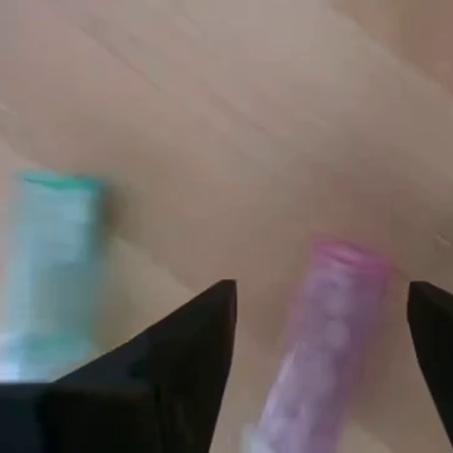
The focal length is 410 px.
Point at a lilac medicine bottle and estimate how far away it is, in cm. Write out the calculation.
Location: (327, 332)
Endpoints: (288, 344), (358, 370)
Apparent size = √((358 - 288)² + (370 - 344)²) = 75 px
True size ≈ 2.1 cm
Distance from the camera = focal length × true size / apparent size = 410 × 2.1 / 75 = 11.5 cm
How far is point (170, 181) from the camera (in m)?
0.12
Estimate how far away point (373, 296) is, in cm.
11.4
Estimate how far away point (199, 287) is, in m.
0.12
